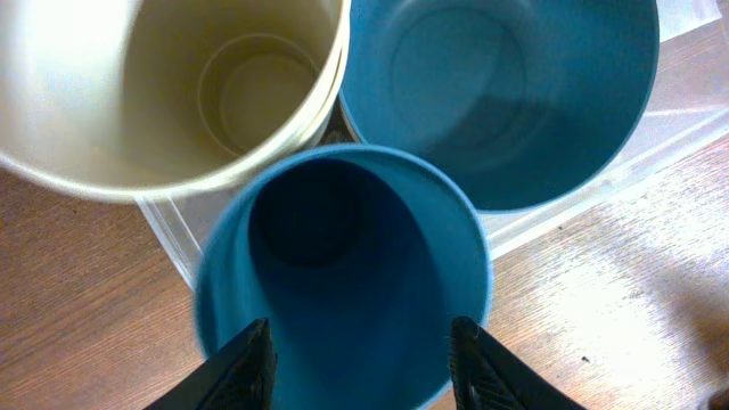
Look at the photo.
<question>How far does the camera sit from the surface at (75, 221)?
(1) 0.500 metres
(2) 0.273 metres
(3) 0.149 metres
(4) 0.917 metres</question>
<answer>2</answer>
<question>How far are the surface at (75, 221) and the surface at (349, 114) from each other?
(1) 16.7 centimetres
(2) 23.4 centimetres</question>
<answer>2</answer>
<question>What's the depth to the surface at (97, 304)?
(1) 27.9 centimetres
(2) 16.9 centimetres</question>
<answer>1</answer>
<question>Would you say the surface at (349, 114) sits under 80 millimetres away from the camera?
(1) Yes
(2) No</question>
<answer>2</answer>
